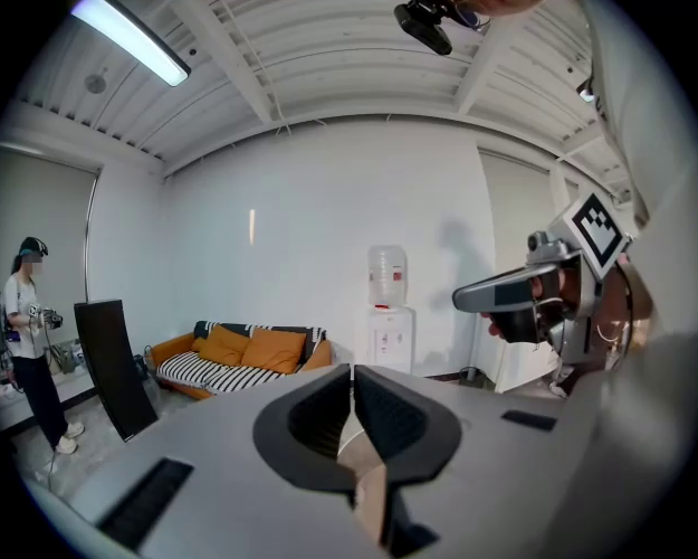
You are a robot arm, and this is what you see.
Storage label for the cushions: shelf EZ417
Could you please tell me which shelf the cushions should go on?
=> The cushions should go on shelf EZ417.
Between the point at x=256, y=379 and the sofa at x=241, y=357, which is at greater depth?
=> the sofa at x=241, y=357
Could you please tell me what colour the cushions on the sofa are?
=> Orange-brown
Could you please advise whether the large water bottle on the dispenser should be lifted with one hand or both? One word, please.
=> Both
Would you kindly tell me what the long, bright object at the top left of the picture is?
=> A ceiling light
